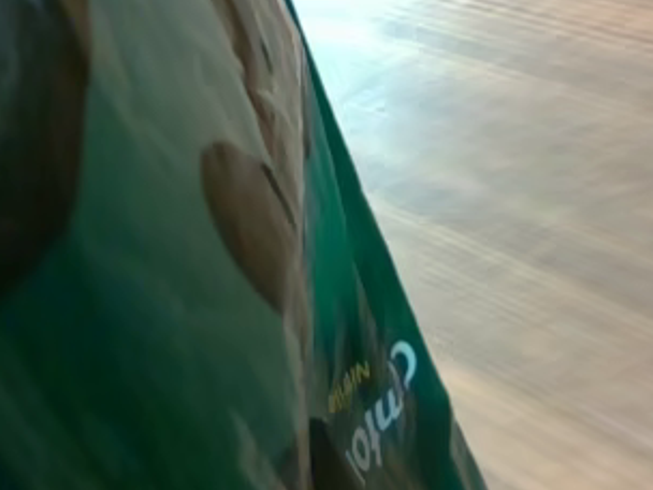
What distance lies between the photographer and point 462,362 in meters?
0.27

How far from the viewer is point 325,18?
0.990 feet

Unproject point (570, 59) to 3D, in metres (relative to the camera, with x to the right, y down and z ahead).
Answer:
(0.088, -0.067, 0.254)

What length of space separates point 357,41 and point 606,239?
0.13 m

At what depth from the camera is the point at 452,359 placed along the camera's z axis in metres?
0.27

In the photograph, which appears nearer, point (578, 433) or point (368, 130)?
point (578, 433)

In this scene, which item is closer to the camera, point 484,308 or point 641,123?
point 641,123

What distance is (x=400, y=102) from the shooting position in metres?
0.28

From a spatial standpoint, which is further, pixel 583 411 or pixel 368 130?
pixel 368 130

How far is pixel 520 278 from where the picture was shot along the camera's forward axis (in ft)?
0.85

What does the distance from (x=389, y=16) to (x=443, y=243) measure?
0.10m

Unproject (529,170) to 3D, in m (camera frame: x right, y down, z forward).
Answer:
(0.074, -0.028, 0.259)

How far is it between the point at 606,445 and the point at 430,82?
5.72 inches

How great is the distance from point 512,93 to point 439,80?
3.0 centimetres

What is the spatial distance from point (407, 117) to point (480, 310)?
8.1cm

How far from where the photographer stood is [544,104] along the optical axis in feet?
0.84

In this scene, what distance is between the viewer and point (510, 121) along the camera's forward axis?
0.862ft

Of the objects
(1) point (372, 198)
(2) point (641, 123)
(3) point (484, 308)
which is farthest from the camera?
(1) point (372, 198)

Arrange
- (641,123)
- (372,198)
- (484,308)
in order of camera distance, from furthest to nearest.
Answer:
(372,198) > (484,308) > (641,123)

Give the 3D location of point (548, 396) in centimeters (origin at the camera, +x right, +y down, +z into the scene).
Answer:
(7.7, 5.2, 25.4)

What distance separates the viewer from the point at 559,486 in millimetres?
252

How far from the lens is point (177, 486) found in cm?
6.8
